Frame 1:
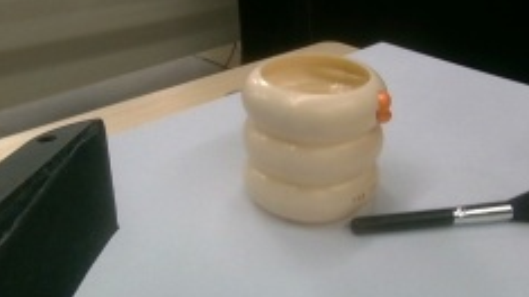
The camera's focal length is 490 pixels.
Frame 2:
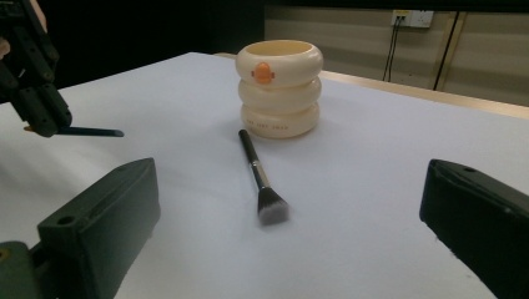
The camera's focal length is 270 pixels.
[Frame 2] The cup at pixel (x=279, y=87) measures 10 cm across.
